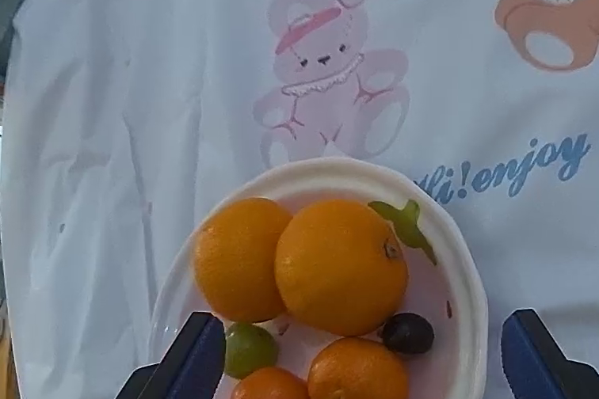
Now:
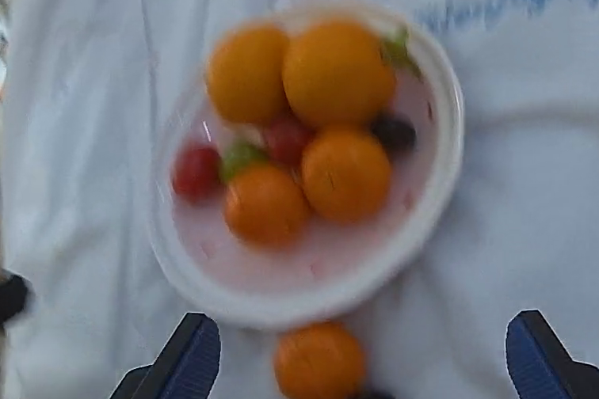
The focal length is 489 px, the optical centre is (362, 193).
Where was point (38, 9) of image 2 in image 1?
[26, 137]
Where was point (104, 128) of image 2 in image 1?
[102, 286]
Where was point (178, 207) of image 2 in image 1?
hidden
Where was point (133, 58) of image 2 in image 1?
[125, 204]
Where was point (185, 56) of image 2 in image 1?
[177, 210]
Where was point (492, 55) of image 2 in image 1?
[518, 234]
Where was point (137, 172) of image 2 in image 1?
[139, 340]
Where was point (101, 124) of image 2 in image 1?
[99, 281]
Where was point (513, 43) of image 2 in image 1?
[543, 218]
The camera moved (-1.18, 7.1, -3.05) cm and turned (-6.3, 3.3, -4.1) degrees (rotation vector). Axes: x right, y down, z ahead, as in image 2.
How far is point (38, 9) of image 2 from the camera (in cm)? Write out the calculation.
In image 1: (26, 137)
Lens distortion: too large to triangulate
Estimated depth ≈ 41.1 cm
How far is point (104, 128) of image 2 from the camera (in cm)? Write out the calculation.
In image 1: (102, 286)
Lens distortion: too large to triangulate
Estimated depth ≈ 34.8 cm
